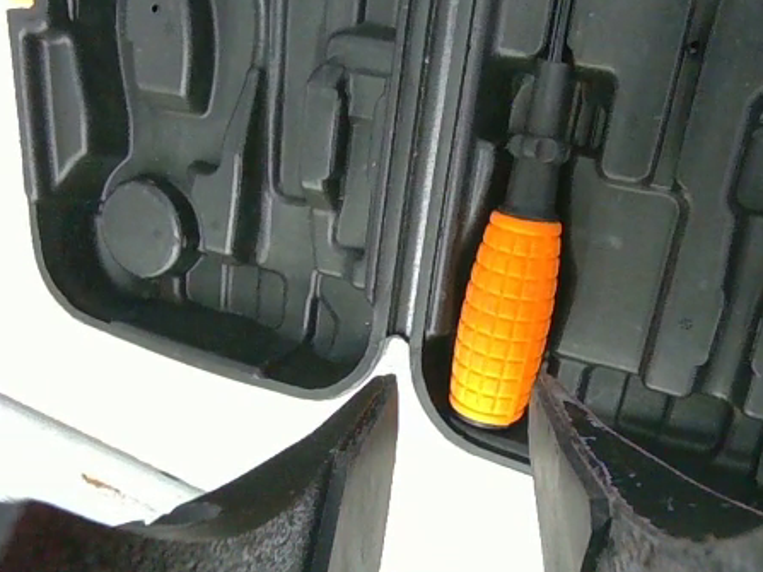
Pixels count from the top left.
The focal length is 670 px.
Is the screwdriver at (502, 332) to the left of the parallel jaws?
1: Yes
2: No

2: No

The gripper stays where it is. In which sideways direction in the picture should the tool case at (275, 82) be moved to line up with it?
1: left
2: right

2: right

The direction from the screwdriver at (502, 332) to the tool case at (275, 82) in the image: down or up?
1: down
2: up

2: up

